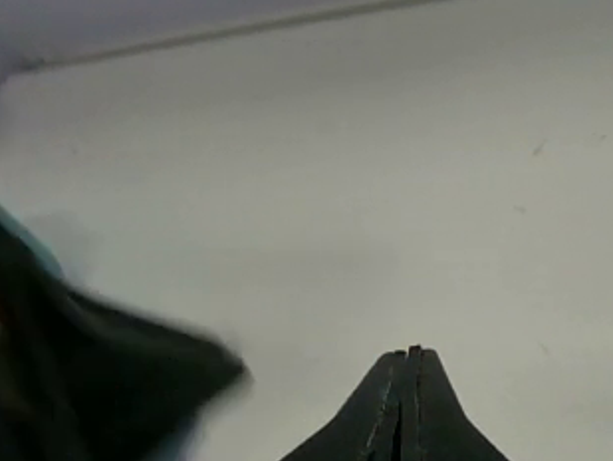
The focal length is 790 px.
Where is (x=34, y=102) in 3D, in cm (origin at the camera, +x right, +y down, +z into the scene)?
(-29.3, -13.9, 92.6)

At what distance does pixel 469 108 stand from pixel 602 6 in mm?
137

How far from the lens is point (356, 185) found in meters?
0.584

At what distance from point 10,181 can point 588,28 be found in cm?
56.6

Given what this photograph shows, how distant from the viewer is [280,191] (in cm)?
62.0

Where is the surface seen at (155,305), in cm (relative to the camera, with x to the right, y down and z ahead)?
(-10.8, 5.5, 60.0)

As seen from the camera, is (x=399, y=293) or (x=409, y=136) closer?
(x=399, y=293)

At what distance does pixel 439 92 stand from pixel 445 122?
0.038 m

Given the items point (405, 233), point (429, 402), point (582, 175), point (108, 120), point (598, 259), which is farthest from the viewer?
point (108, 120)

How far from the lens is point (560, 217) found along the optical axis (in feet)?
1.557

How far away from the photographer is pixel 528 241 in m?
0.475

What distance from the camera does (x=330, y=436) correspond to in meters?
0.102

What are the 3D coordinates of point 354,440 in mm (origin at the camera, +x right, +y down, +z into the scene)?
(6, 26, 99)

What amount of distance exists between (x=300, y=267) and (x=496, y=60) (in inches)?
8.89

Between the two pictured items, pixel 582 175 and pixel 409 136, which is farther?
pixel 409 136

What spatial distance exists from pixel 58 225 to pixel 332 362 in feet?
1.142

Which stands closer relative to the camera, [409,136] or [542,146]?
[542,146]

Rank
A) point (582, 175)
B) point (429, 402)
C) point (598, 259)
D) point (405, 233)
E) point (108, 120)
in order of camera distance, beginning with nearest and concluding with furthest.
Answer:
1. point (429, 402)
2. point (598, 259)
3. point (582, 175)
4. point (405, 233)
5. point (108, 120)

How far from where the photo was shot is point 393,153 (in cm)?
58.9

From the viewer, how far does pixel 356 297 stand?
0.512 meters

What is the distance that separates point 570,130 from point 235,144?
0.966 ft

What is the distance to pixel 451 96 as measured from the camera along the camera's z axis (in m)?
0.603

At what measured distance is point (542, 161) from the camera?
1.683 feet
